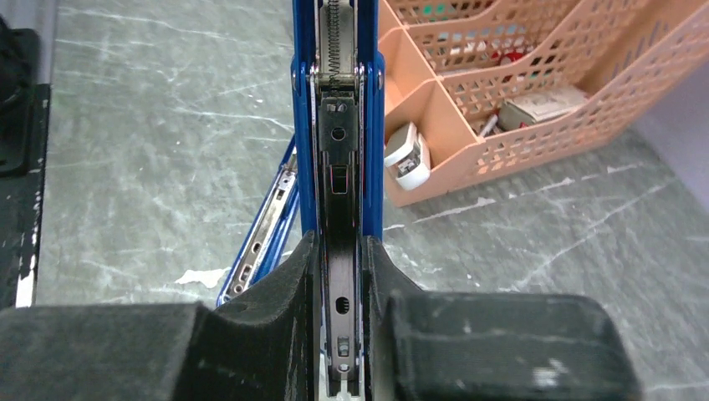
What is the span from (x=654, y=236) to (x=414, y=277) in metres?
0.298

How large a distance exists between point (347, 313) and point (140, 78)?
0.411 meters

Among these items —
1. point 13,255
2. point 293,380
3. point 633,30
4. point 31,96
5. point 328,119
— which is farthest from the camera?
point 633,30

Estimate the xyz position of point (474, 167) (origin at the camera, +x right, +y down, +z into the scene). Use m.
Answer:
(0.114, -0.032, 0.366)

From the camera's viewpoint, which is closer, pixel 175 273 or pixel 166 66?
pixel 175 273

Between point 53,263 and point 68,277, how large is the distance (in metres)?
0.019

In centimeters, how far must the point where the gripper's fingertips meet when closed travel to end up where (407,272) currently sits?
20.8

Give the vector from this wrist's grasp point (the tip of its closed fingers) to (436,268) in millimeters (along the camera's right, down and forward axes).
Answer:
(78, 49, 202)

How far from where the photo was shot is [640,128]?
0.502 m

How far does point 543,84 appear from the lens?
0.441 m

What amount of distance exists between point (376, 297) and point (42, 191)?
386mm

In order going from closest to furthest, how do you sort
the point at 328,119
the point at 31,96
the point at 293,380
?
the point at 293,380, the point at 328,119, the point at 31,96

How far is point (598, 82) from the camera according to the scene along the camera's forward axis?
46.0 cm

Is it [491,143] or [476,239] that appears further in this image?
[476,239]

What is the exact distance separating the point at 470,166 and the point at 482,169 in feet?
0.104

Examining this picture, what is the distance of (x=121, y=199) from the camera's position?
0.337m

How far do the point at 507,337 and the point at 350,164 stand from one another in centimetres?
9.7

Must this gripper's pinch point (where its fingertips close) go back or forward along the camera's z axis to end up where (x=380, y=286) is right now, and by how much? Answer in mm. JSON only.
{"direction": "back", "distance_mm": 60}

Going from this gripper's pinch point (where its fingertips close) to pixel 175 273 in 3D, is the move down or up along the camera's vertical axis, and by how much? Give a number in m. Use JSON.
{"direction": "down", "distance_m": 0.046}

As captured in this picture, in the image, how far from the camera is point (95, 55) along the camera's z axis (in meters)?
0.419

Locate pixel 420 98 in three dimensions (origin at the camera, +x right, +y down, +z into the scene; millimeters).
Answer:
(61, -102, 370)

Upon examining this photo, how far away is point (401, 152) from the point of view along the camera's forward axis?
0.307 meters

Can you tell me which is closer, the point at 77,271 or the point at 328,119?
the point at 328,119

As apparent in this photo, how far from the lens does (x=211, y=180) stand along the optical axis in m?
0.360

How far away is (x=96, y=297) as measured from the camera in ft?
0.958

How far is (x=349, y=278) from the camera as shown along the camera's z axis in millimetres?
136

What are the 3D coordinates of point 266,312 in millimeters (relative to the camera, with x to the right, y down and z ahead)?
(-19, 23, 73)
